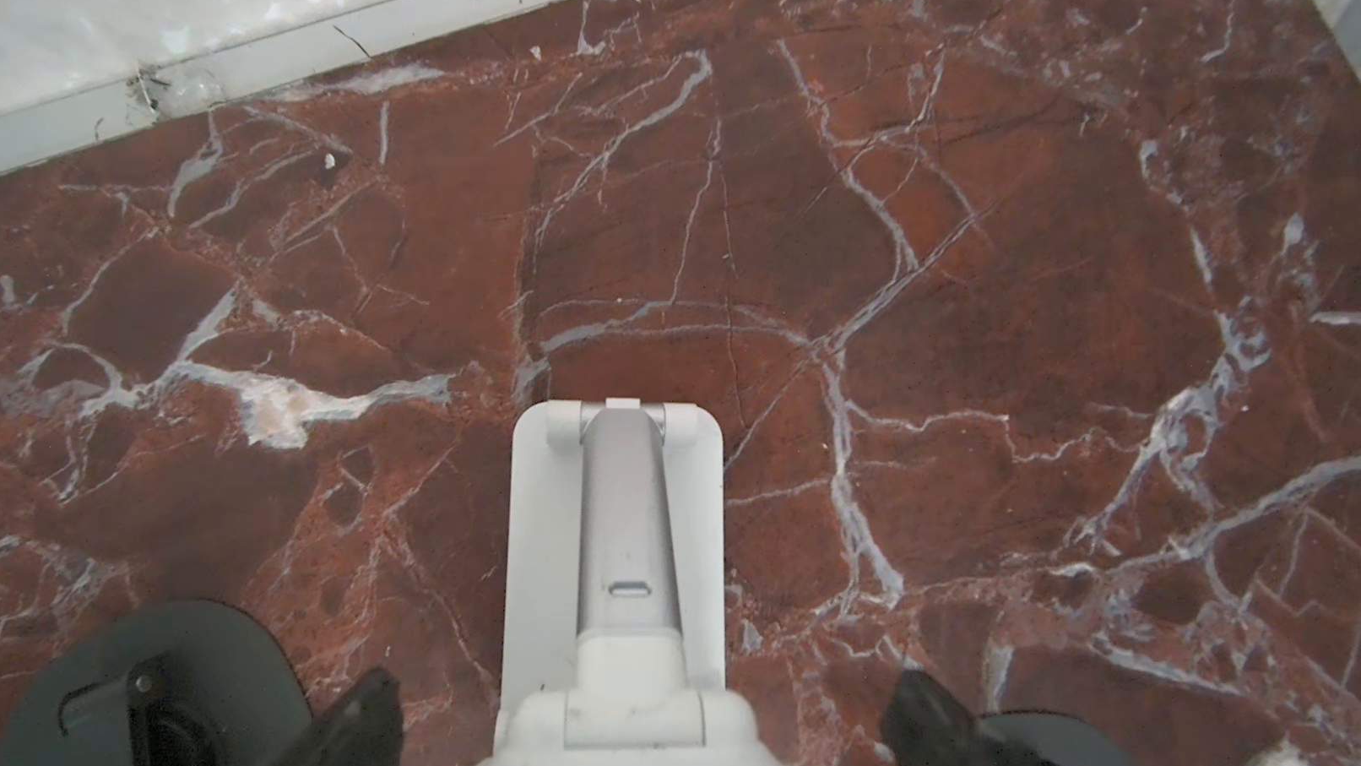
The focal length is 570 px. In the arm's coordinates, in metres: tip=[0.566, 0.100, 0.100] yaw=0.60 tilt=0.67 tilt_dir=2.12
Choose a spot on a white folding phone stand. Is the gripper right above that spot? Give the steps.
White folding phone stand: pixel (619, 508)
Spot straight below the gripper: (630, 688)
Gap right in the picture: about -0.002 m
Gap up in the picture: about 0.028 m
Picture right, in the arm's axes = (cos(yaw), sin(yaw)) = (cos(0.60), sin(0.60)) = (0.825, 0.565)
Picture up, in the arm's axes = (-sin(yaw), cos(yaw)) = (-0.565, 0.825)
Move = gap right * picture right + gap up * picture up = -0.002 * (0.825, 0.565) + 0.028 * (-0.565, 0.825) = (-0.017, 0.022) m
New position = tip + move = (0.566, 0.100) + (-0.017, 0.022) = (0.549, 0.122) m
Distance to move = sqrt((-0.017)^2 + 0.022^2) = 0.028 m
Lined up (within 0.02 m)? 0.028 >= 0.02, so no
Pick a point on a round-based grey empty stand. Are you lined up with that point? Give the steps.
Round-based grey empty stand: pixel (138, 728)
Spot straight below the gripper: (630, 688)
Gap right in the picture: about -0.129 m
Gap up in the picture: about -0.026 m
Picture right, in the arm's axes = (cos(yaw), sin(yaw)) = (cos(0.60), sin(0.60)) = (0.825, 0.565)
Picture up, in the arm's axes = (-sin(yaw), cos(yaw)) = (-0.565, 0.825)
Move = gap right * picture right + gap up * picture up = -0.129 * (0.825, 0.565) + (-0.026) * (-0.565, 0.825) = (-0.092, -0.094) m
New position = tip + move = (0.566, 0.100) + (-0.092, -0.094) = (0.474, 0.006) m
Distance to move = sqrt((-0.092)^2 + (-0.094)^2) = 0.132 m
Lined up (within 0.02 m)? 0.132 >= 0.02, so no
